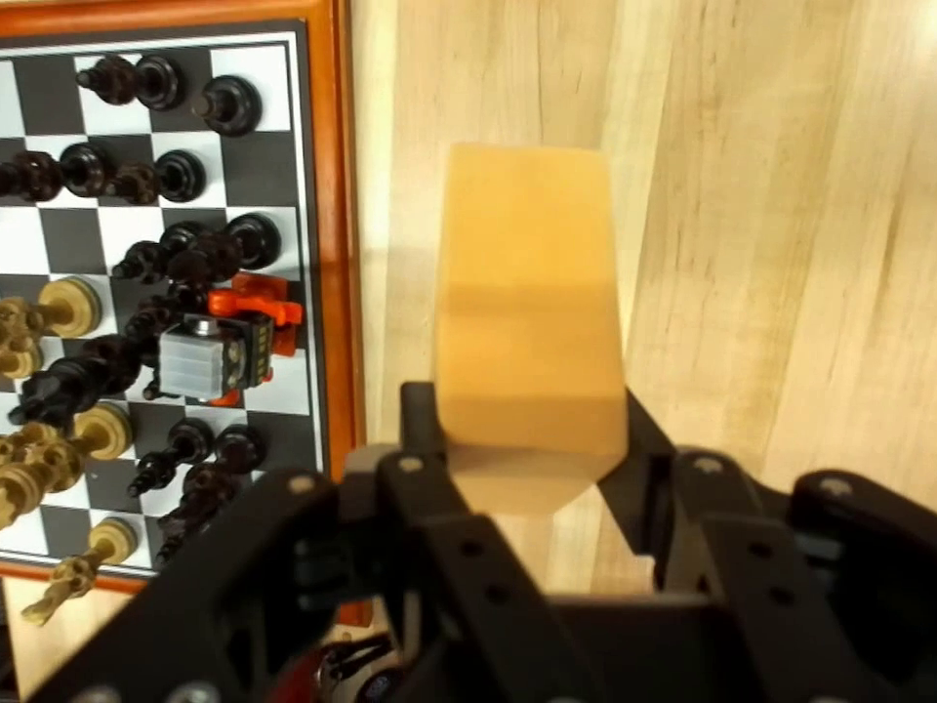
Q: Compute the real length of the orange triangular block. Measure in cm. No need to be exact.
A: 9 cm.
Q: Would the orange triangular block go between two walls 9 cm apart? Answer yes or no.
A: Yes.
Q: What is the distance between the chessboard located at [338, 245] and the orange triangular block located at [532, 283], measured point to point (cm)? No need to be exact.
A: 24 cm.
Q: please estimate depth for the orange triangular block
Measure in cm. No need to be exact.
A: 16 cm.
Q: Range to the chessboard (cm)? No need to be exact.
A: 39 cm.
